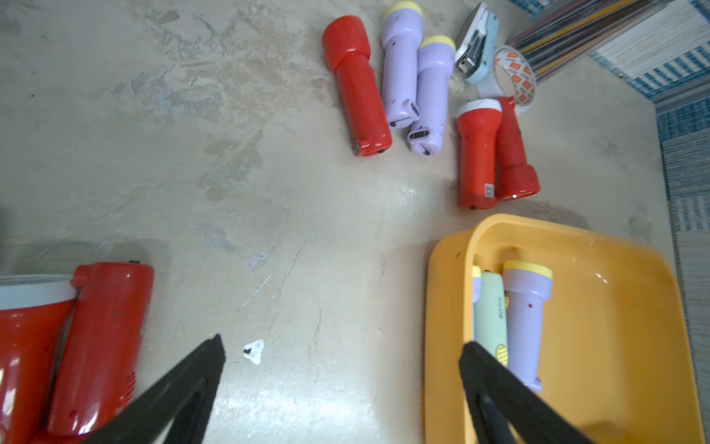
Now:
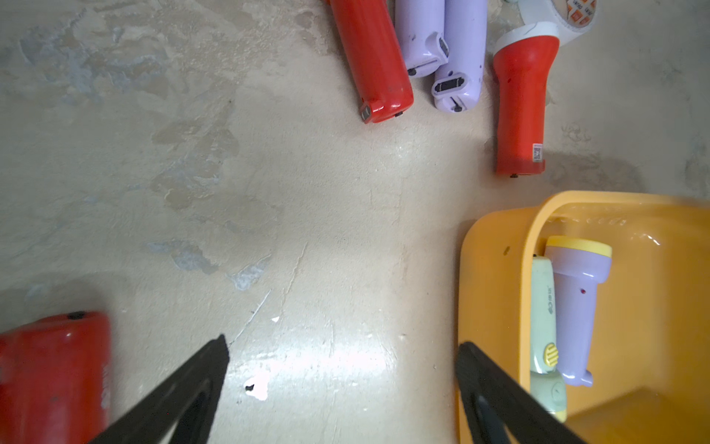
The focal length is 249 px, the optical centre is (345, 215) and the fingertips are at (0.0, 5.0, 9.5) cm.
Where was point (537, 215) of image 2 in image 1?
[477, 228]
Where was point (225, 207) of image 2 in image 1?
[247, 204]
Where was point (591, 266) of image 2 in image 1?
[536, 284]
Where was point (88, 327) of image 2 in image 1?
[141, 272]
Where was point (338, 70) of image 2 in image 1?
[339, 118]
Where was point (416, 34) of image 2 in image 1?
[395, 99]
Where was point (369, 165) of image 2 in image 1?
[357, 187]
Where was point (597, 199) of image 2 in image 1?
[525, 223]
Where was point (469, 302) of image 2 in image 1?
[433, 303]
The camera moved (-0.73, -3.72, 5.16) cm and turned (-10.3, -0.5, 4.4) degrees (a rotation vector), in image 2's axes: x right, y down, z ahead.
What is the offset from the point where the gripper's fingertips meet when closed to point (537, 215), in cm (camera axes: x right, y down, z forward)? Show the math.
Match in image 1: (477, 228)
Lens distortion: small
With the camera's turn undone = (477, 228) rotated by (10.3, 0.5, -4.4) degrees = (480, 173)
Shift in x = 480 - 537 = -57 px
Pixels from centre = 480 - 345 = 135 px
Depth = (focal length × move right - pixels from centre × move ahead) / shift = (249 × (-0.73) - 135 × 5.16) / (-57) = (-181.77 - 696.6) / (-57) = -878.37 / (-57) = 15.4 cm
Right of the camera = (x - centre x) × depth / focal length = (537 - 345) × 15.4 / 249 = 11.9 cm
Down from the camera = (y - centre y) × depth / focal length = (215 - 215) × 15.4 / 249 = 0.0 cm
Offset = (right, down, depth) - fingertips = (11.9, 0.0, 15.4) - (0.0, 5.0, 9.5) = (11.9, -5.0, 5.9) cm
Between the fingers? no
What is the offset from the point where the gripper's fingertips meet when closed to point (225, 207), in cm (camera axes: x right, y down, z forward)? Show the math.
Match in image 1: (247, 204)
Lens distortion: small
With the camera's turn undone = (247, 204) rotated by (10.3, 0.5, -4.4) degrees = (245, 166)
Shift in y = 166 - 207 = -41 px
Pixels from centre = 166 - 215 = -49 px
Depth = (focal length × move down - pixels from centre × move ahead) / shift = (249 × (-3.72) - (-49) × 5.16) / (-41) = (-926.28 - (-252.84)) / (-41) = -673.44 / (-41) = 16.4 cm
Right of the camera = (x - centre x) × depth / focal length = (225 - 345) × 16.4 / 249 = -7.9 cm
Down from the camera = (y - centre y) × depth / focal length = (207 - 215) × 16.4 / 249 = -0.5 cm
Offset = (right, down, depth) - fingertips = (-7.9, -0.5, 16.4) - (0.0, 5.0, 9.5) = (-7.9, -5.5, 6.9) cm
Between the fingers? no
